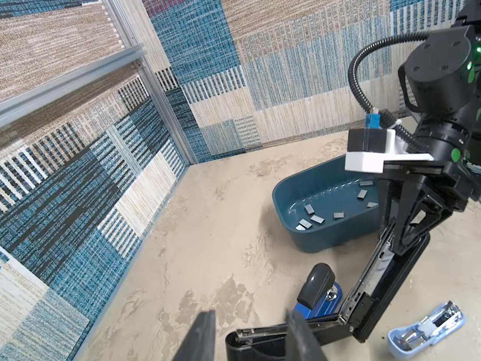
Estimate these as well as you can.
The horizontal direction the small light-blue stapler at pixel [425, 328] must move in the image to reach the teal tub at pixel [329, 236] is left.
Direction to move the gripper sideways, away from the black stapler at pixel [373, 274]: left.
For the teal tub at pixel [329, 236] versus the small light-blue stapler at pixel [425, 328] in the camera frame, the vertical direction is up.
